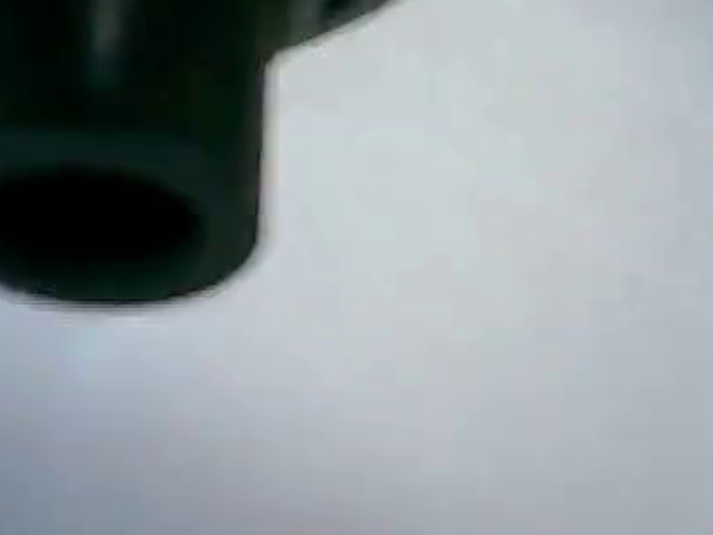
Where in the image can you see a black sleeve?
(92, 185)

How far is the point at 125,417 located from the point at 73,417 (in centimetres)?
1.3

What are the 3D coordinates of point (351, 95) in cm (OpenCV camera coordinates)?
(-0.1, -3.5, 16.5)

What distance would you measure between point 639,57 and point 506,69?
0.086ft

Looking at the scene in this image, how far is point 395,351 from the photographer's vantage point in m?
0.19

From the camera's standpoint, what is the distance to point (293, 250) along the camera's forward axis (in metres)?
0.18

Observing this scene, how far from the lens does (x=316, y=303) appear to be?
0.19 metres

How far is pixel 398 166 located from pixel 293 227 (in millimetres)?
28

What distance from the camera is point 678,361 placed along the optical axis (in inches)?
7.28

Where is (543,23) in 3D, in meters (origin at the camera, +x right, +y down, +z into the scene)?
(0.036, -0.048, 0.154)

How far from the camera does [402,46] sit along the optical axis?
0.16 metres

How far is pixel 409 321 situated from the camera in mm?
188

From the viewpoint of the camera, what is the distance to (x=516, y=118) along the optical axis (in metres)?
0.16

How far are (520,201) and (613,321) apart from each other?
0.04m

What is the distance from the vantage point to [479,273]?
0.591 feet

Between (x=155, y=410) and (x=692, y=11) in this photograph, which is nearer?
(x=692, y=11)
